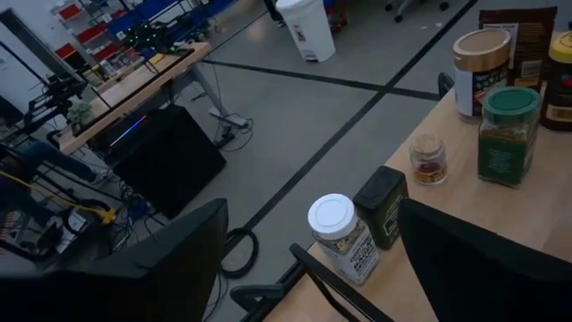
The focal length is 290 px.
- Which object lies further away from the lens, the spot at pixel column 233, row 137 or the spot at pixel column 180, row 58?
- As for the spot at pixel column 233, row 137 and the spot at pixel column 180, row 58, the farther away is the spot at pixel column 233, row 137.
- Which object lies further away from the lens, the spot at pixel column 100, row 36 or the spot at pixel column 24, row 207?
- As for the spot at pixel column 100, row 36 and the spot at pixel column 24, row 207, the farther away is the spot at pixel column 100, row 36.
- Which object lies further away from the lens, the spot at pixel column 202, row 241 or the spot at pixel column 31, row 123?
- As for the spot at pixel column 202, row 241 and the spot at pixel column 31, row 123, the farther away is the spot at pixel column 31, row 123.
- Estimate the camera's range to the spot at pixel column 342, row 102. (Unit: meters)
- The spot at pixel column 342, row 102 lies at roughly 2.22m from the camera.
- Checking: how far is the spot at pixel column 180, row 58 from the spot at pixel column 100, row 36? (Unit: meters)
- The vector from the spot at pixel column 180, row 58 to the spot at pixel column 100, row 36 has a length of 3.50m.
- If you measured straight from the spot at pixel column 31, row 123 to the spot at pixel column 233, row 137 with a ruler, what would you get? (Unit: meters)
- In the real scene, the spot at pixel column 31, row 123 and the spot at pixel column 233, row 137 are separated by 1.40m, point to point.
